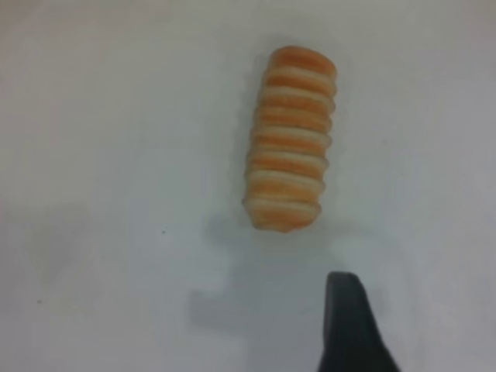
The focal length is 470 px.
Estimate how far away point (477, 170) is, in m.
0.411
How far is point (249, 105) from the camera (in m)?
0.393
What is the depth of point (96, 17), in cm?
38.5
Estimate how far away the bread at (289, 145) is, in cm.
36.2
